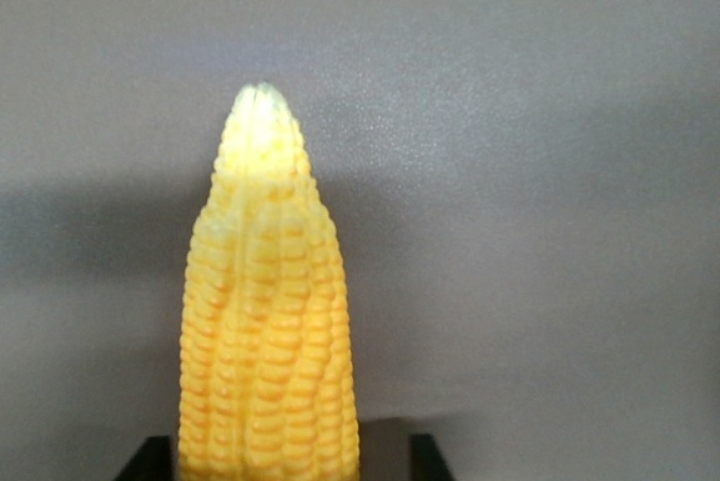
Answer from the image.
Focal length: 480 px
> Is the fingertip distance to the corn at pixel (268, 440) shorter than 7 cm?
yes
